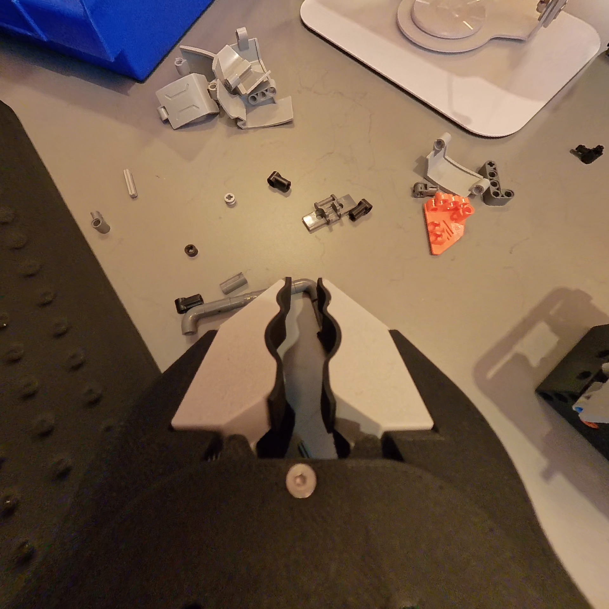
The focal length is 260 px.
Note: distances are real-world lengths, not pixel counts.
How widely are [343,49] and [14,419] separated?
341 mm

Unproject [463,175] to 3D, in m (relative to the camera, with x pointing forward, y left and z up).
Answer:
(0.183, -0.114, 0.092)

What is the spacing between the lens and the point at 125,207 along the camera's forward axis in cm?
18.3

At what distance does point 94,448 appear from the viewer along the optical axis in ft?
0.398

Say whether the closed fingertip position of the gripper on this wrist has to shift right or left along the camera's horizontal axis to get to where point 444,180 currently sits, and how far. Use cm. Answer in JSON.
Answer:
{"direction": "right", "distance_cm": 9.9}

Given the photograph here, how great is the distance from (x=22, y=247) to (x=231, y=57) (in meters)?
0.202

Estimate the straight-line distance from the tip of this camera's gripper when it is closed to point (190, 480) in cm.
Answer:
11.6

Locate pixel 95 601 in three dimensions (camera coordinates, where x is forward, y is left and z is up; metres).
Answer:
(0.036, 0.030, -0.042)

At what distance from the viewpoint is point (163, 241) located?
0.573 ft

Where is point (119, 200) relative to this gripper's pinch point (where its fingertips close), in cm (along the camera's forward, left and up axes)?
(3.2, 13.4, 6.0)

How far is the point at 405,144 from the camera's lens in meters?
0.195

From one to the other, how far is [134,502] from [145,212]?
188mm

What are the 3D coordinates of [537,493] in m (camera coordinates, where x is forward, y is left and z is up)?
(0.130, -0.119, -0.096)

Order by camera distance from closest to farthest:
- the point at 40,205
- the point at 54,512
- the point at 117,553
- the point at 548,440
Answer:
the point at 117,553, the point at 54,512, the point at 548,440, the point at 40,205

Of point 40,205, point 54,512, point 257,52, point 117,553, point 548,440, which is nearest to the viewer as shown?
point 117,553

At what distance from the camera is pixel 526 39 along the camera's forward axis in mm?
213

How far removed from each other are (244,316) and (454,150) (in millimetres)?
204

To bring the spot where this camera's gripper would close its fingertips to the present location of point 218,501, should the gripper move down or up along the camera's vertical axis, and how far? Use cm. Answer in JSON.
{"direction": "down", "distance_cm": 5.1}

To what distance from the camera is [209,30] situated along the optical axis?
9.23 inches

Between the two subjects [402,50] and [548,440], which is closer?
[548,440]

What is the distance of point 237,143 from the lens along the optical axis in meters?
0.198

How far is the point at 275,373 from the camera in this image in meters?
0.076

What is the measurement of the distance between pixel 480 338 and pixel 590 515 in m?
0.096

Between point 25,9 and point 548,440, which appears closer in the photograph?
point 548,440

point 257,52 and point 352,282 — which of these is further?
point 257,52

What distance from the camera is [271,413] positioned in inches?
2.81

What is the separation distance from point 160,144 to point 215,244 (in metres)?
0.101
